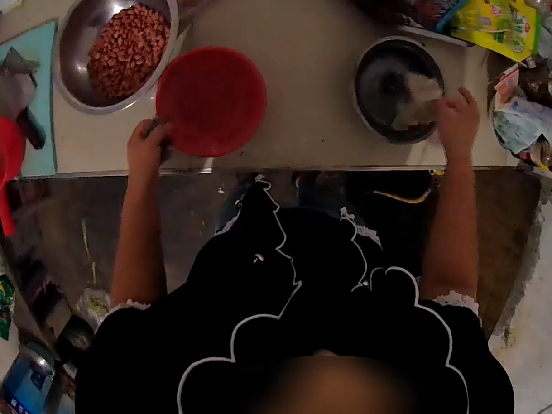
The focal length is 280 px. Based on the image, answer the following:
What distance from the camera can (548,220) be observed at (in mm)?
529

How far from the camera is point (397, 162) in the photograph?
553 mm

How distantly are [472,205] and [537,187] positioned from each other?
0.435m

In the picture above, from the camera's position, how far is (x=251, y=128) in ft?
1.483

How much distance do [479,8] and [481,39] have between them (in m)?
0.076

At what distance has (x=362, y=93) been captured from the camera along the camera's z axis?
1.649 feet

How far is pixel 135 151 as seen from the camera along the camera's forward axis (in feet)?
1.246

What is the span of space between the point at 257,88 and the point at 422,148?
1.255 feet

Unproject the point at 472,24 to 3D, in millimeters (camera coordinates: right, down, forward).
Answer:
(411, -382, 385)

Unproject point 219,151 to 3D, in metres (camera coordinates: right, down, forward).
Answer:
(-0.104, -0.098, 0.491)

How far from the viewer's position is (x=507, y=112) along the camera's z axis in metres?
0.459

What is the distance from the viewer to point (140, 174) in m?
0.369

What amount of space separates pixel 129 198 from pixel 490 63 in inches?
32.60

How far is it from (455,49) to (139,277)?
783mm

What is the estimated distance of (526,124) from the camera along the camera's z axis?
1.382 ft

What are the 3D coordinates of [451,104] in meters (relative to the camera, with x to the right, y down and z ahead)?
(0.277, -0.159, 0.357)

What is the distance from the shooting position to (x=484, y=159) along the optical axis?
59.5cm
